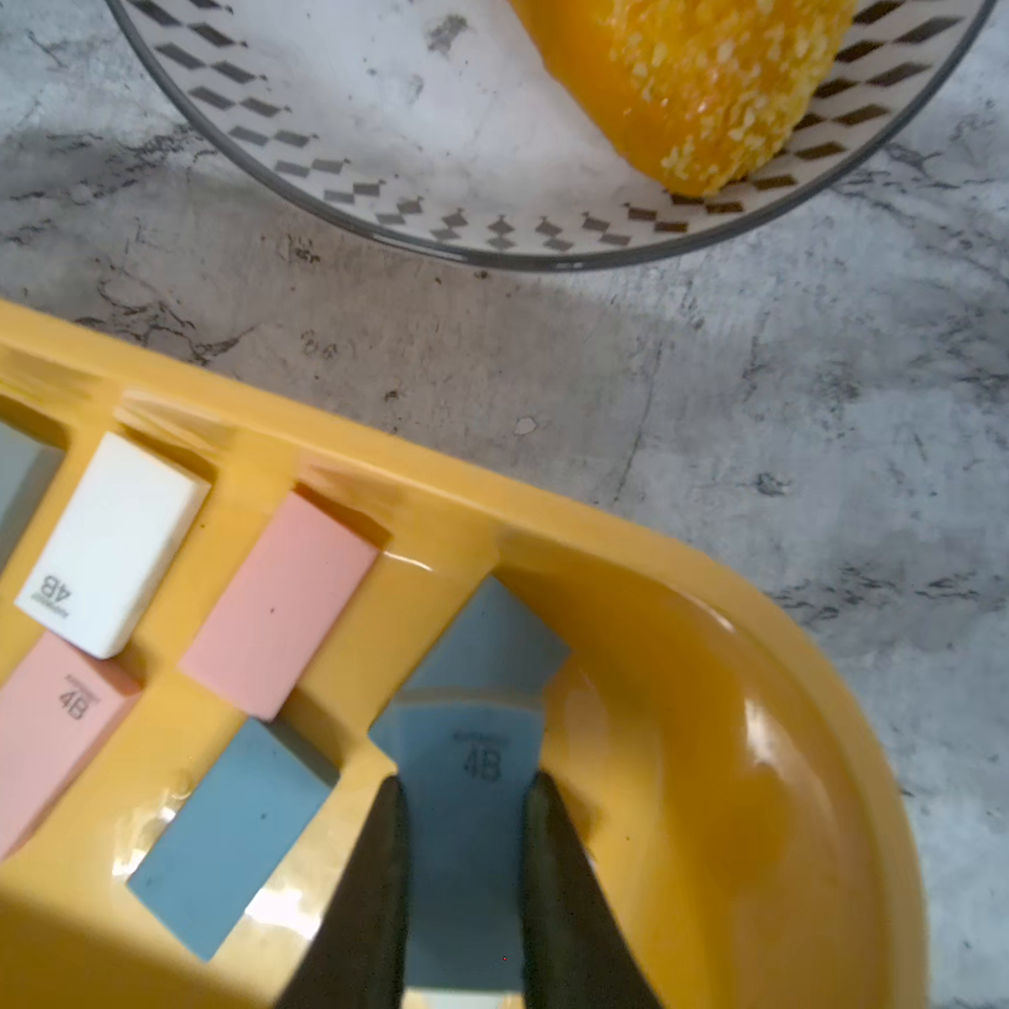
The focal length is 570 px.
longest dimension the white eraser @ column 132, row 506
4.5 cm.

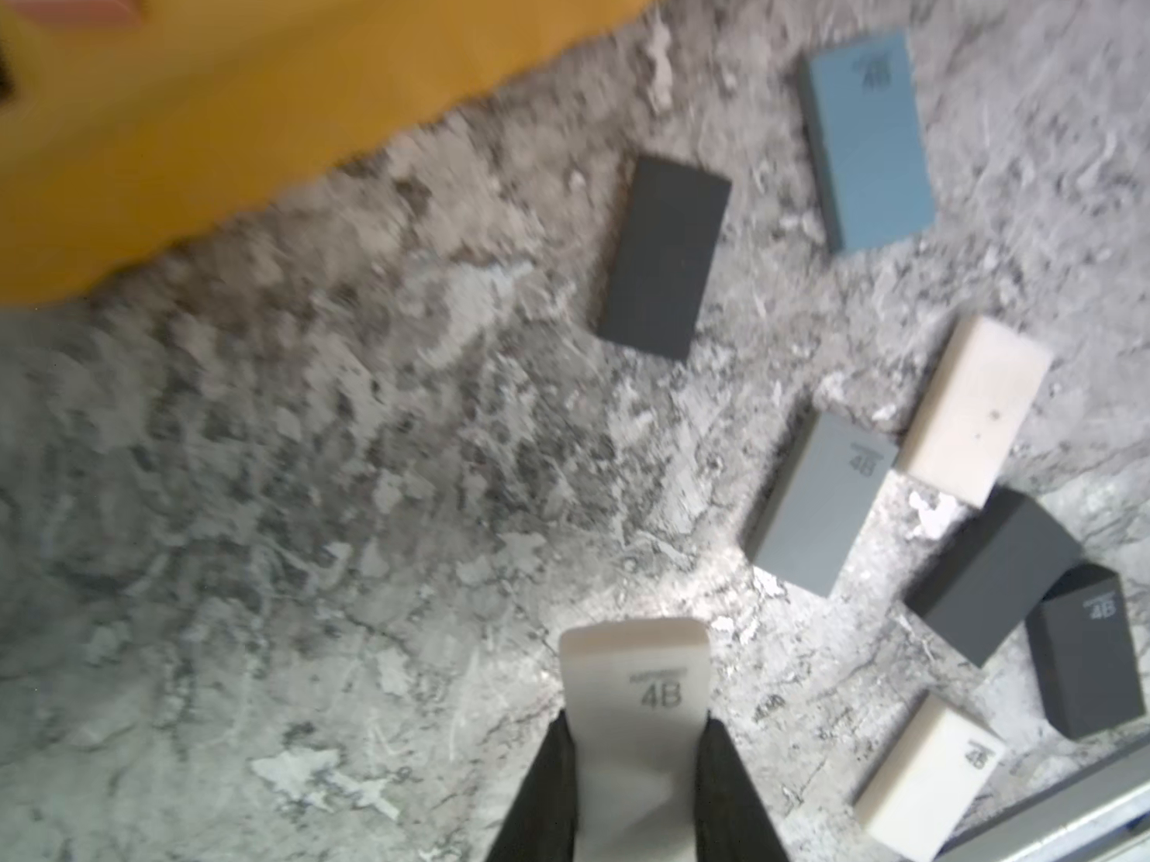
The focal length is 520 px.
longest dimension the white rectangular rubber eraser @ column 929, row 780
4.4 cm.

